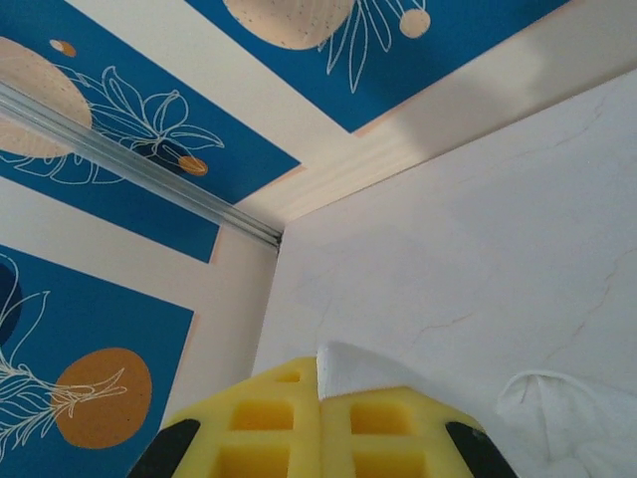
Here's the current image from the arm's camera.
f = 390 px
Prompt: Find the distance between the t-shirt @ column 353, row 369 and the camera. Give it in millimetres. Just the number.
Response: 82

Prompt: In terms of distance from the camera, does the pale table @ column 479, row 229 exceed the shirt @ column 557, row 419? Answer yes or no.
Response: yes

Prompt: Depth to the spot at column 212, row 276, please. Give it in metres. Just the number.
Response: 0.856

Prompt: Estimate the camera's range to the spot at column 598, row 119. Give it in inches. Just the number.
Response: 18.3

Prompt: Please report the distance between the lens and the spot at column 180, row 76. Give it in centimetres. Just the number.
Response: 58.5

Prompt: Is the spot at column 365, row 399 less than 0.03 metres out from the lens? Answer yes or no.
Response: no

